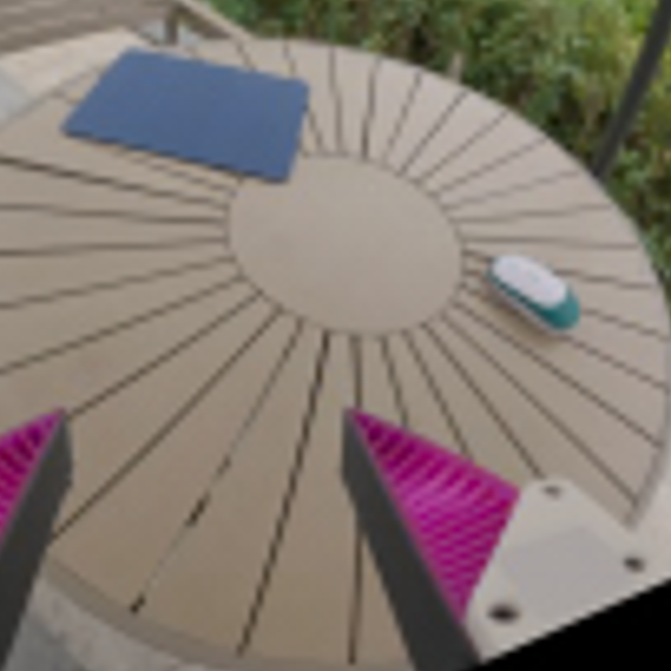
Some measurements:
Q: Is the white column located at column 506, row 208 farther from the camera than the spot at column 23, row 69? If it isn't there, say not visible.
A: not visible
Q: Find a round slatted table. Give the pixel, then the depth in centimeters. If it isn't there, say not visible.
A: column 266, row 292, 48.5 cm
